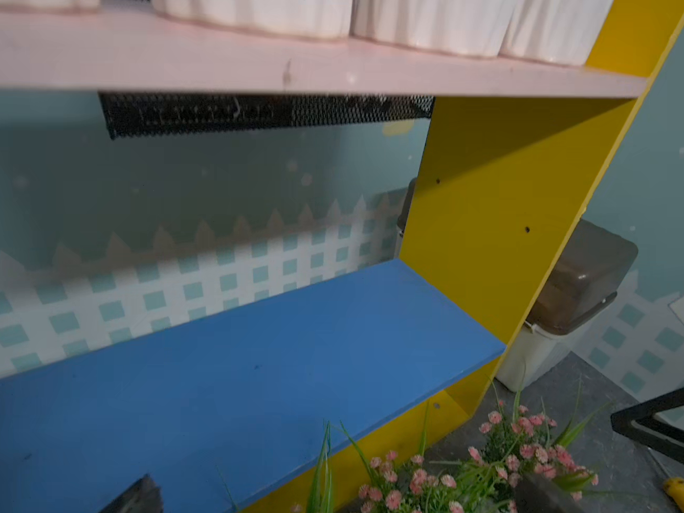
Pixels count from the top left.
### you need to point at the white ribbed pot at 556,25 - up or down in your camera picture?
Up

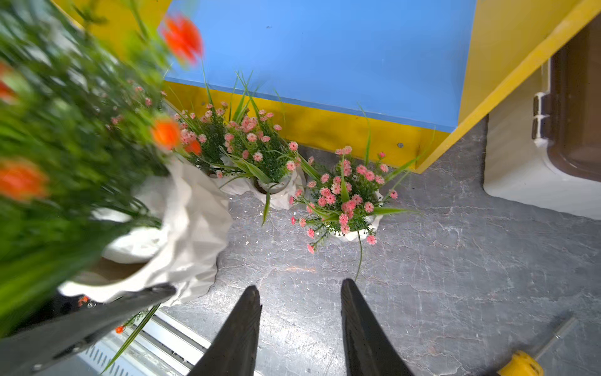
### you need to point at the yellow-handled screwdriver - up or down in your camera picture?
Down

